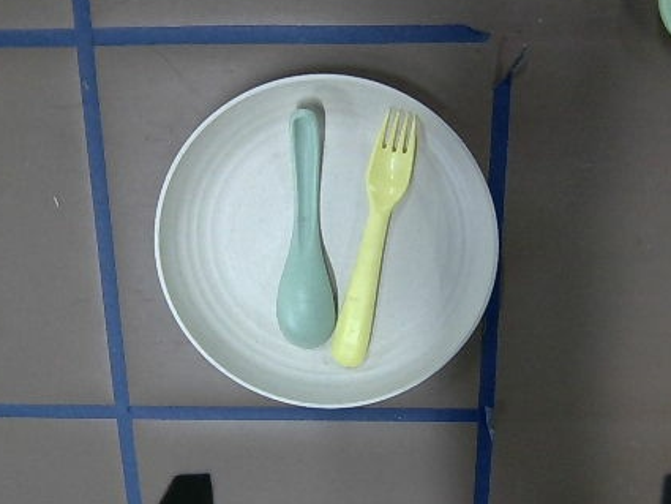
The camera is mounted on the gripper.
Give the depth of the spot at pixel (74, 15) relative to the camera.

425 millimeters

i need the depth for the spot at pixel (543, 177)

430 millimeters

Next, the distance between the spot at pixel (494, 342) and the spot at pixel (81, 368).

269 millimeters

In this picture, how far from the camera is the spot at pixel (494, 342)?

461 millimeters

